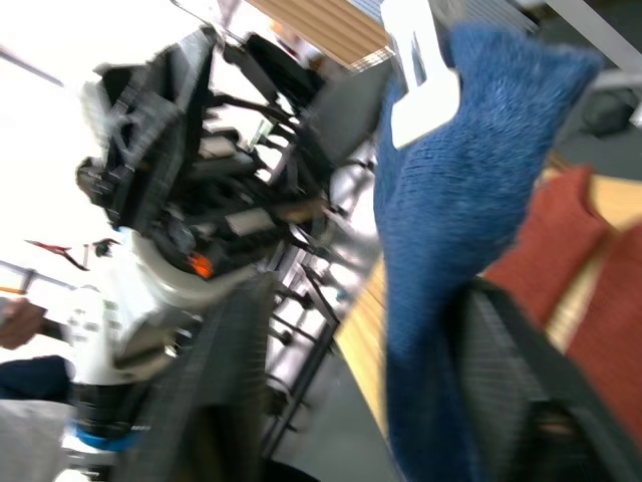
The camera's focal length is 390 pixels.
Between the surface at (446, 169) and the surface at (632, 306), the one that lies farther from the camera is the surface at (632, 306).
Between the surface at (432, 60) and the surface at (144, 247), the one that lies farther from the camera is the surface at (144, 247).
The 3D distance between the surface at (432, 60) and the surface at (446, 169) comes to 3.0 cm.
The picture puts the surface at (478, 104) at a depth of 7.4 cm.
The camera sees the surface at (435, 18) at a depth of 9.1 cm.
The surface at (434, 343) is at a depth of 8.4 cm.
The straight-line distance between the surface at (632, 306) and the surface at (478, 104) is 25.0 cm.
